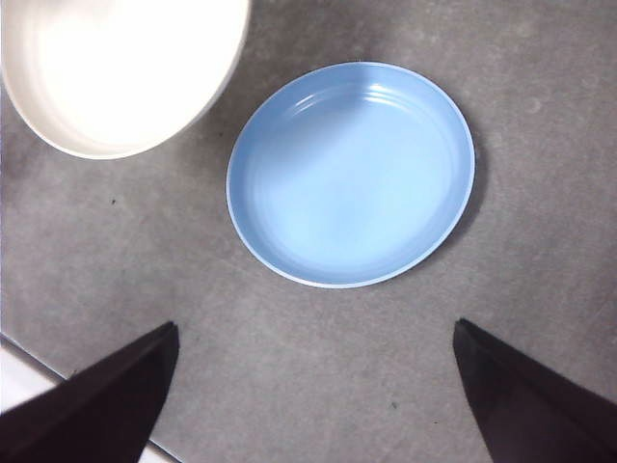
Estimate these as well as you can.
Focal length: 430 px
how far between the point at (33, 102) and the point at (456, 254)
(Unit: inches) Digits only. 13.6
Please report the distance between the lens and the point at (107, 128). (Unit: inches) Digits only. 13.1
Can you tell how far the point at (540, 287) is from the camera? (Unit: inches) Digits only. 12.0
Depth to the point at (33, 102), please. (Unit: inches) Digits only. 13.4
Need depth of the point at (425, 301) from the camera. (Unit: inches) Digits only. 12.7
What's the distance from my viewpoint to the point at (528, 165)? (Unit: inches) Digits only. 13.3
I'd like the distance from the camera to the point at (288, 354). (Unit: inches) Digits only. 13.0
